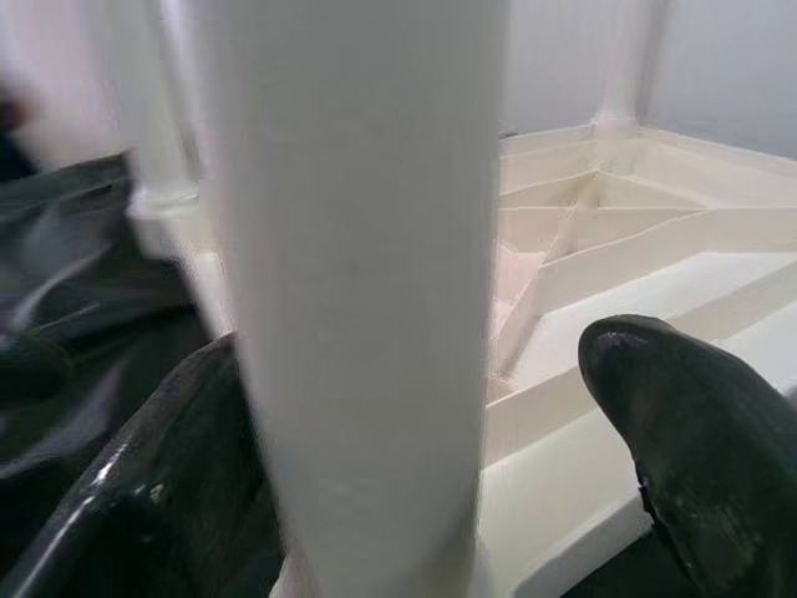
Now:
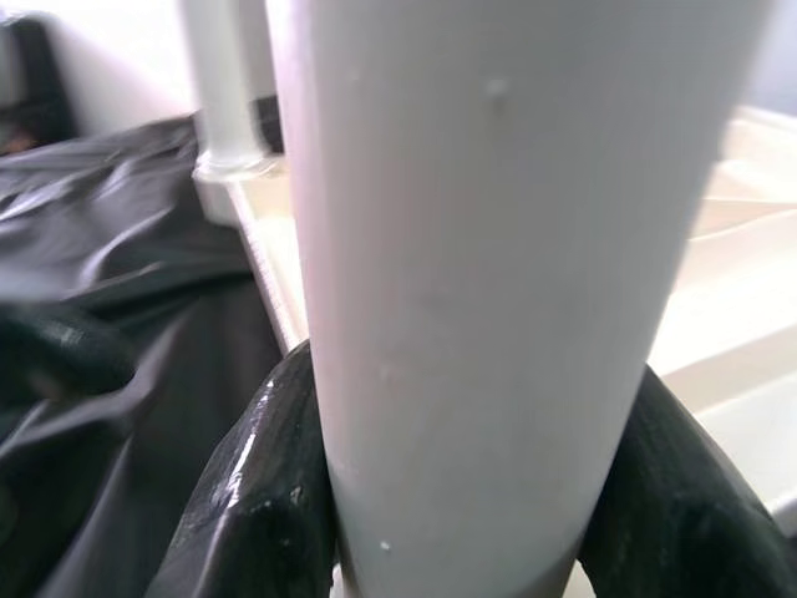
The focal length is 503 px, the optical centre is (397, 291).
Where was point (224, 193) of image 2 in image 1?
[160, 230]
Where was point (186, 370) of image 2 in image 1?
[135, 406]
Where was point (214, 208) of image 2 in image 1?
[150, 245]
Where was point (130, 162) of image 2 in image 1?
[59, 203]
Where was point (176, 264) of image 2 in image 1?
[117, 303]
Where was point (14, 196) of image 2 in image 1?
out of view
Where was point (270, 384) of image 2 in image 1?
on the gripper
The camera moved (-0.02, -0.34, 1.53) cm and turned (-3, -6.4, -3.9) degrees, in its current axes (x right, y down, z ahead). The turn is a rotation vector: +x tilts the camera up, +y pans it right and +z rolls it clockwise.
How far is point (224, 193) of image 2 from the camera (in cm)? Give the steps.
Same point in image 1: (160, 230)
Lens distortion: small
Without the rotation = (160, 230) rotated by (3, 6.4, 3.9) degrees = (229, 193)
Shift in x = 229 - 224 = 5 px, too small to triangulate
Estimated depth ~ 32.9 cm
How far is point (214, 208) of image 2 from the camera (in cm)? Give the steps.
Same point in image 1: (150, 245)
Lens distortion: small
Without the rotation = (150, 245) rotated by (3, 6.4, 3.9) degrees = (219, 207)
Shift in x = 219 - 214 = 5 px, too small to triangulate
Estimated depth ~ 34.1 cm
